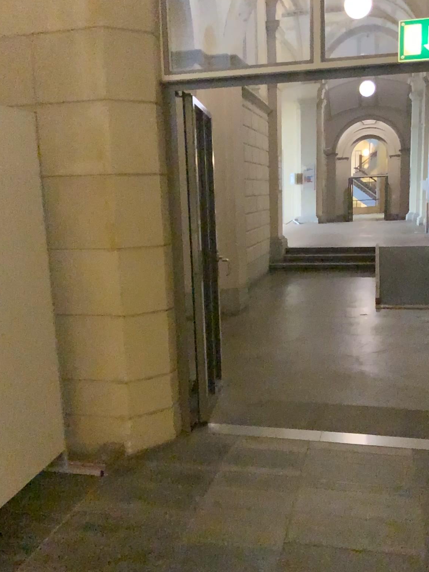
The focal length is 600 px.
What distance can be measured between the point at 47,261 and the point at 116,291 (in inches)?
16.6

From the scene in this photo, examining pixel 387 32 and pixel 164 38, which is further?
pixel 164 38

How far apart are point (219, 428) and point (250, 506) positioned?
3.29 feet

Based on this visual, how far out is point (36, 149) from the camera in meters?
3.28

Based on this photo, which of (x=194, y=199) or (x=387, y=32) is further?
(x=194, y=199)

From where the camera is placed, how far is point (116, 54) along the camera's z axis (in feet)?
10.6

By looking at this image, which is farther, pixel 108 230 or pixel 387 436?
pixel 387 436

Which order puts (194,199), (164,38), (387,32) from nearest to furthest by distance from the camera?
(387,32)
(164,38)
(194,199)

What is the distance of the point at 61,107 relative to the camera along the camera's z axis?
3.34 metres

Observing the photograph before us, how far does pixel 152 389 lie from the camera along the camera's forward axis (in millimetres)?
3612

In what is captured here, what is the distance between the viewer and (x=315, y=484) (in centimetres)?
307

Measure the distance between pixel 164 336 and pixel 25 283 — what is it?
1002 millimetres

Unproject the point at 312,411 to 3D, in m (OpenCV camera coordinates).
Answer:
(0.67, 0.86, 4.05)

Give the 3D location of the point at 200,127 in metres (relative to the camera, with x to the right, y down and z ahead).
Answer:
(-0.09, -1.05, 3.99)

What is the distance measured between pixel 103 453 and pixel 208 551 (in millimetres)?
1162

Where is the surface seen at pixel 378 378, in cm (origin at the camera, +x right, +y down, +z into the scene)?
(130, 73, 466)

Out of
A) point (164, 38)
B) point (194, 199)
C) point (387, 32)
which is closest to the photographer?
point (387, 32)

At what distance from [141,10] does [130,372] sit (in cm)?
202

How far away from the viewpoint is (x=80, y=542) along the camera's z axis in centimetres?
263

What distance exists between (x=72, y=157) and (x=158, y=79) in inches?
26.4

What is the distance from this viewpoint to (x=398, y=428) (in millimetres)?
3703

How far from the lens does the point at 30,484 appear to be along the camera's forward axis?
314cm

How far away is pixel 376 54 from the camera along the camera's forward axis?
3.20 metres
